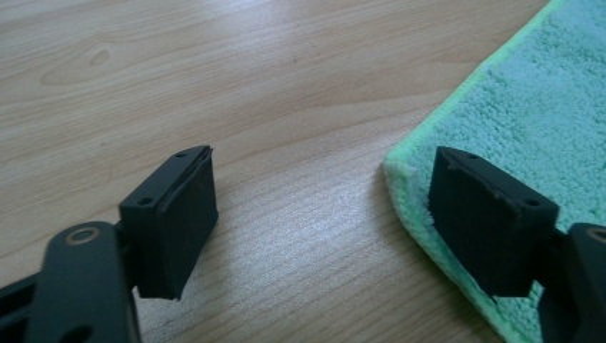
How far away does the cloth at pixel (x=528, y=107) sit from the point where this was shot, in inches?
=> The cloth at pixel (x=528, y=107) is at a depth of 4.4 in.
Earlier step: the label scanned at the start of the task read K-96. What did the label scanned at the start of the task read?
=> The label read K-96.
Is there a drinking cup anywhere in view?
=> No, there is no drinking cup in view.
Depth ordering question: pixel (x=362, y=280) in front of pixel (x=430, y=52) relative to the camera? True or false?
=> true
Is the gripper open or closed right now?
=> The gripper is open.
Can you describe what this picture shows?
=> A black two-fingered gripper is above a light wood-grain surface, with a fuzzy green cloth lying on the right side.
